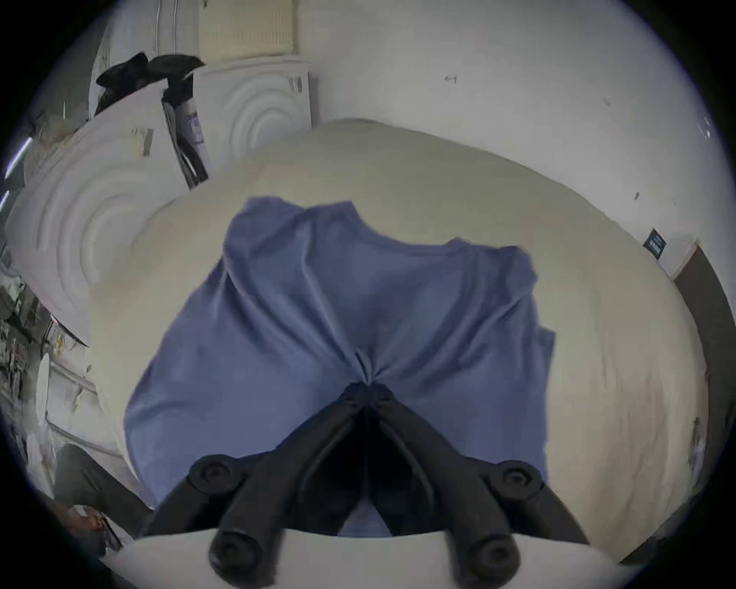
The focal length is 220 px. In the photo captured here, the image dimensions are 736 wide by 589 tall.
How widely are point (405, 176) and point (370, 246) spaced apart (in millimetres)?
227

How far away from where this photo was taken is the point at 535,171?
62.5 centimetres

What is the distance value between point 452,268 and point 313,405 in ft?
0.611

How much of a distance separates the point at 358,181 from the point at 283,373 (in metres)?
0.324

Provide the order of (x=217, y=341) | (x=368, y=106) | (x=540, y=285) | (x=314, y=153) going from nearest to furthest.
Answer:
(x=217, y=341) → (x=540, y=285) → (x=314, y=153) → (x=368, y=106)

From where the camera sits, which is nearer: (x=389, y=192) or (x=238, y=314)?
(x=238, y=314)

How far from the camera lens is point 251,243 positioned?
224 millimetres

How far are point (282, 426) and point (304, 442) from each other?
9.9cm

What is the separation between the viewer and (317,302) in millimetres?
188

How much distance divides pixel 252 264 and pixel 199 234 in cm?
16.4

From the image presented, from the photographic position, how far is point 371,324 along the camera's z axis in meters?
0.183

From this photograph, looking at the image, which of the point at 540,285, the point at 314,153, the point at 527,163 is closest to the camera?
the point at 540,285

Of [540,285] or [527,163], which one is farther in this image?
[527,163]

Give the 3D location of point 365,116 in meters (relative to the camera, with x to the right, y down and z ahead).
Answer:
(-0.015, -0.828, 0.786)

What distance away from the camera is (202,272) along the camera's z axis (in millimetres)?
218

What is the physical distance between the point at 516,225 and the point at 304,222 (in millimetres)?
326

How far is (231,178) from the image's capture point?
1.266 feet

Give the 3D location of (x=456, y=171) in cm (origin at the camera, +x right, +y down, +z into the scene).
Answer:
(19.6, -27.8, 41.1)

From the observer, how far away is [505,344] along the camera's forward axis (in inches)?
6.83

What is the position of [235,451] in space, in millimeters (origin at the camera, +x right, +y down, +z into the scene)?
(-106, 125, 122)

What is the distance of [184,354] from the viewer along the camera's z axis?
156 millimetres

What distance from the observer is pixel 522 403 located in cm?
14.4

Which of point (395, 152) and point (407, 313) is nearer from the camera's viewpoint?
point (407, 313)
